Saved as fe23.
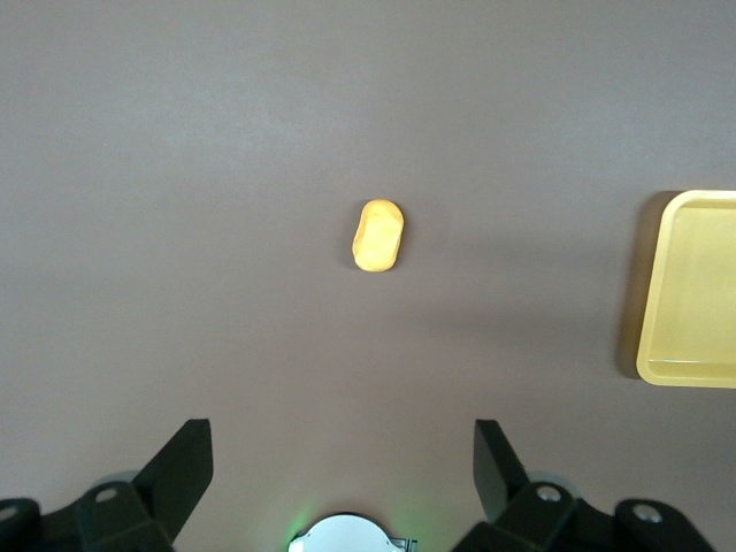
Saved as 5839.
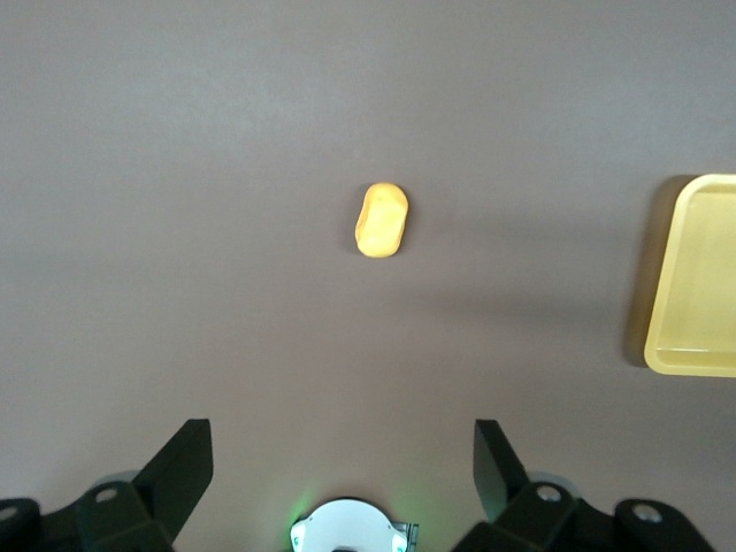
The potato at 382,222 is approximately 0.061 m in width.
